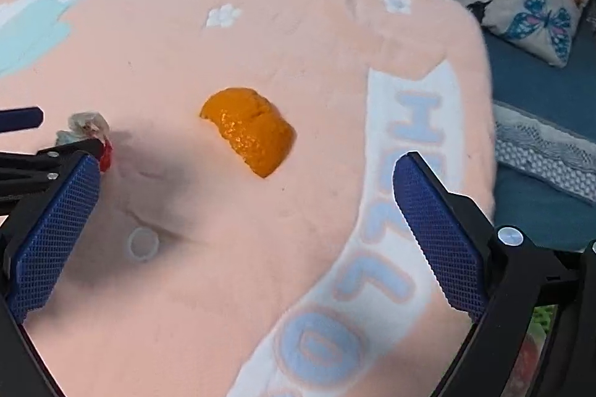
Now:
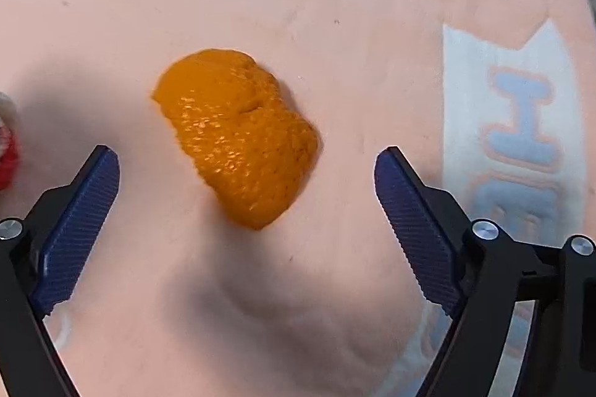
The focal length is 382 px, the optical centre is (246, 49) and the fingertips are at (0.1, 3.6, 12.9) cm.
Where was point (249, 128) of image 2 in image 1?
[257, 123]
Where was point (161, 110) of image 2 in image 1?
[208, 119]
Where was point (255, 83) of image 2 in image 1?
[258, 102]
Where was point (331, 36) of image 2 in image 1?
[299, 78]
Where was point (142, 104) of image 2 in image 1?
[194, 118]
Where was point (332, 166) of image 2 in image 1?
[301, 145]
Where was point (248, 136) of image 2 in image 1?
[256, 127]
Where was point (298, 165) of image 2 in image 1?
[283, 142]
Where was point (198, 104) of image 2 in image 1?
[229, 113]
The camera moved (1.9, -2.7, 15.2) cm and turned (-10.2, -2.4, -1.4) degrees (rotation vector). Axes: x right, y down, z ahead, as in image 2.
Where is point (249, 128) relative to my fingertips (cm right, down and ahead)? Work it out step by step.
In image 1: (257, 123)
Lens distortion: small
With the camera's turn undone = (257, 123) rotated by (10.2, 2.4, 1.4) degrees = (272, 55)
Shift in y = 55 - 128 = -73 px
Pixels from centre = 55 - 49 = 6 px
Depth = (focal length * move down - pixels from centre * move ahead) / shift = (382 * (-2.7) - 6 * 15.2) / (-73) = (-1031.4 - 91.2) / (-73) = -1122.6 / (-73) = 15.4 cm
Right of the camera = (x - centre x) * depth / focal length = (249 - 246) * 15.4 / 382 = 0.1 cm
Down from the camera = (y - centre y) * depth / focal length = (128 - 49) * 15.4 / 382 = 3.2 cm
Offset = (right, down, depth) - fingertips = (0.1, 3.2, 15.4) - (0.1, 3.6, 12.9) = (0.0, -0.4, 2.5) cm
Is that point where the fingertips would close? no
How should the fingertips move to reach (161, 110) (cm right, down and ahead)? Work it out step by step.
In image 1: (208, 119)
Lens distortion: small
With the camera's turn undone = (208, 119) rotated by (10.2, 2.4, 1.4) degrees = (224, 49)
Shift in x = 224 - 161 = 63 px
Pixels from centre = 224 - 246 = -22 px
Depth = (focal length * move right - pixels from centre * move ahead) / shift = (382 * 1.9 - (-22) * 15.2) / 63 = (725.8 - (-334.4)) / 63 = 1060.2 / 63 = 16.8 cm
Right of the camera = (x - centre x) * depth / focal length = (161 - 246) * 16.8 / 382 = -3.7 cm
Down from the camera = (y - centre y) * depth / focal length = (110 - 49) * 16.8 / 382 = 2.7 cm
Offset = (right, down, depth) - fingertips = (-3.7, 2.7, 16.8) - (0.1, 3.6, 12.9) = (-3.8, -0.9, 3.9) cm
Is that point where the fingertips would close? no
